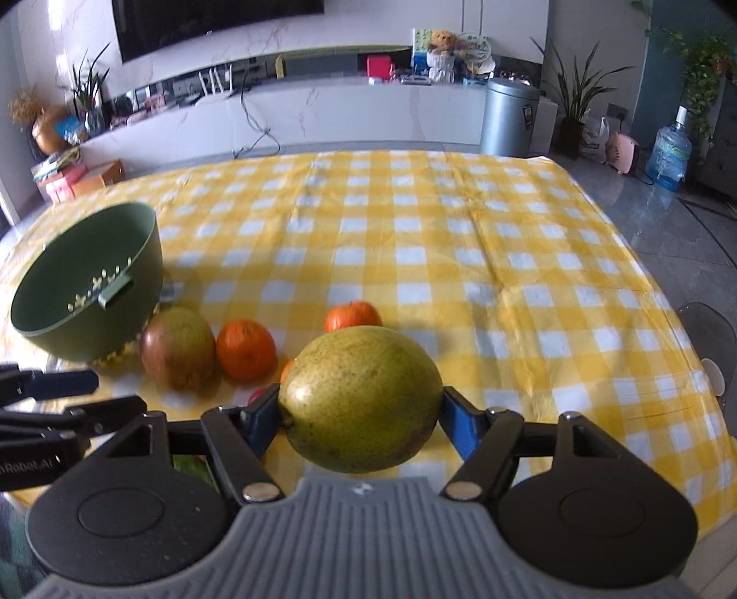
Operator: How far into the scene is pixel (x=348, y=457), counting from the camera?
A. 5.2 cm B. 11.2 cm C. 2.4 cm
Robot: B. 11.2 cm
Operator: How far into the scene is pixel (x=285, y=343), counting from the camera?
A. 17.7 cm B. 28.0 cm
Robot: B. 28.0 cm
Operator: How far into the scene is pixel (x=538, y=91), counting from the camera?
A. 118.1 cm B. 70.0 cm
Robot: A. 118.1 cm
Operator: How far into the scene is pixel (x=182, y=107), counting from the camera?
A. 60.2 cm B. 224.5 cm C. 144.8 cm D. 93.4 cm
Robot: C. 144.8 cm
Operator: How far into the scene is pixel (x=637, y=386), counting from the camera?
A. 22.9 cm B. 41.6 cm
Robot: A. 22.9 cm
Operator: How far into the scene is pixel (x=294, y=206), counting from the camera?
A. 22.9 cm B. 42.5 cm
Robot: B. 42.5 cm
